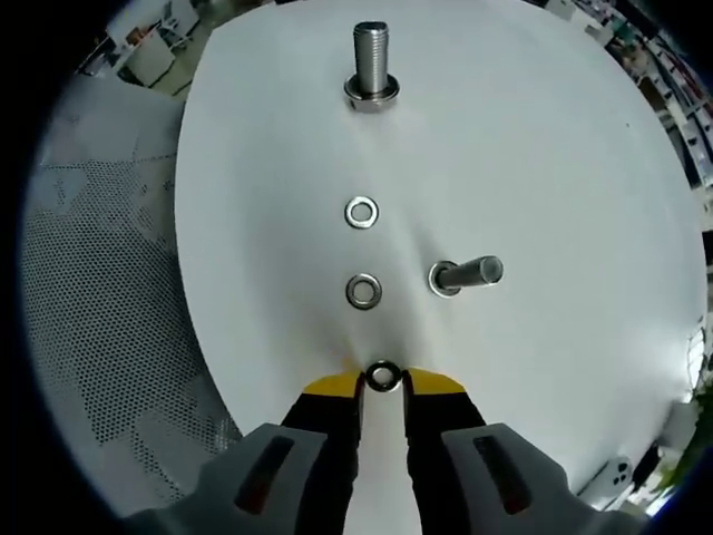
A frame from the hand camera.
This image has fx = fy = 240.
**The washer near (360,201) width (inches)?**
0.7 inches

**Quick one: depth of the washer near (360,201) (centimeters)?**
13.1 centimeters

